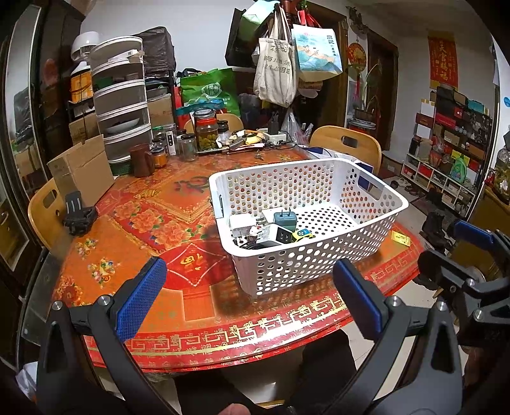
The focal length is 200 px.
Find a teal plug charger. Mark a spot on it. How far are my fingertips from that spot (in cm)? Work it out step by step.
Where the fingertips would meet: pixel (249, 253), depth ≈ 13.1 cm
Teal plug charger: pixel (284, 217), depth ≈ 35.4 cm
Forward = object depth - fingertip depth = 35.4 - 13.1 = 22.3 cm
Right of the fingertips ≈ 6.3 cm
Down from the fingertips ≈ -0.6 cm
Distance = √(forward² + right² + down²) = √(22.3² + 6.3² + (-0.6)²) = 23.2 cm
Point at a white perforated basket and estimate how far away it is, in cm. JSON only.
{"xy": [376, 223], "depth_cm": 23.4}
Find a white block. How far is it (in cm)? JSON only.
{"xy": [239, 222], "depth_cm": 38.9}
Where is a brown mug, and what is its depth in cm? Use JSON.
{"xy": [142, 161], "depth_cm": 64.8}
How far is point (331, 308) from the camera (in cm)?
25.1
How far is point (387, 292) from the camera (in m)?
0.257
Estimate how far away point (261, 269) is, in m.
0.221
